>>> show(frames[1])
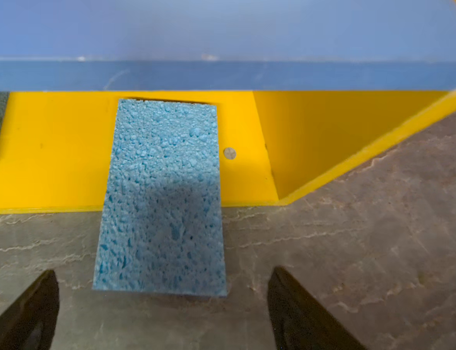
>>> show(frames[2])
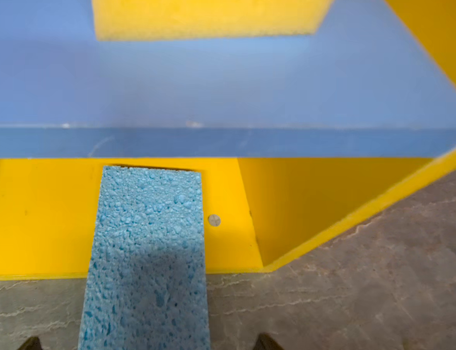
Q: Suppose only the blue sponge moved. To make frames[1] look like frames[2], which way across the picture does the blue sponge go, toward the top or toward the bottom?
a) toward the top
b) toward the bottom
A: b)
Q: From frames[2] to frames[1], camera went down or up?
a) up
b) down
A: b)
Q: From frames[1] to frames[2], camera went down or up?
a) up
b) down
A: a)
